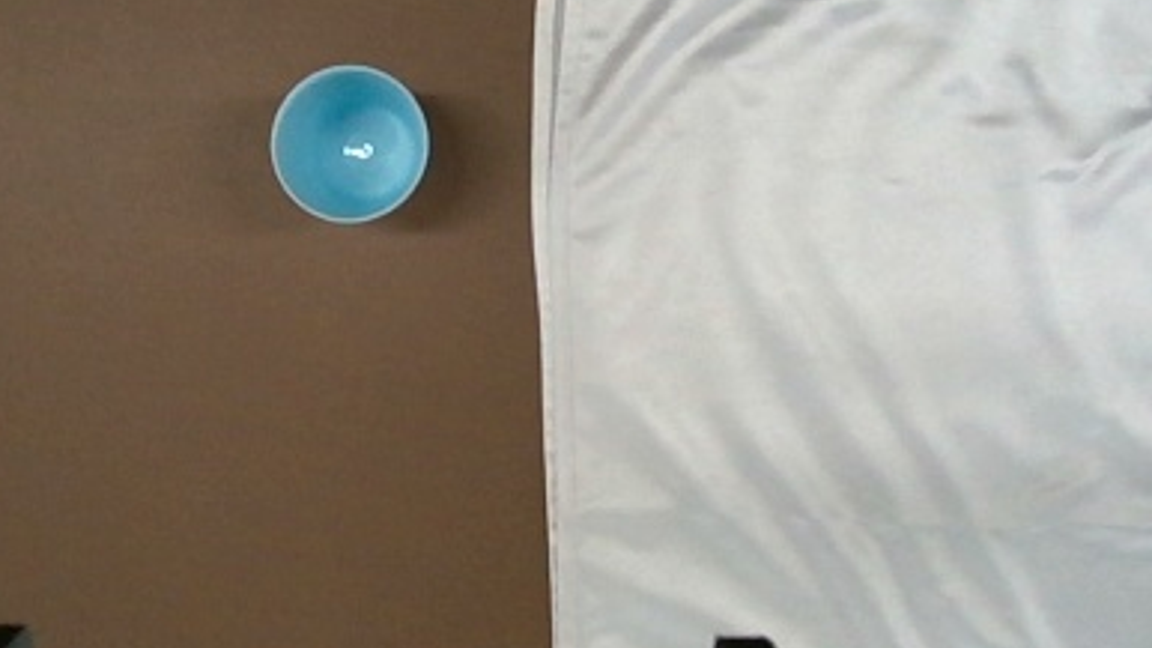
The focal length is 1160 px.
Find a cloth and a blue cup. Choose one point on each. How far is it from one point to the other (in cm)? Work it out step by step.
Cloth: pixel (965, 216), depth ≈ 63.3 cm
Blue cup: pixel (350, 126), depth ≈ 60.7 cm
Gap across the image ≈ 33.8 cm
Depth gap = 63.3 - 60.7 = 2.6 cm
Straight-line distance = √(gap across the image² + depth gap²) = √(33.8² + 2.6²) = 33.9 cm
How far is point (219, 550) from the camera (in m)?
0.654
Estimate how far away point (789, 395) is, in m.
0.639
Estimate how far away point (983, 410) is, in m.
0.636
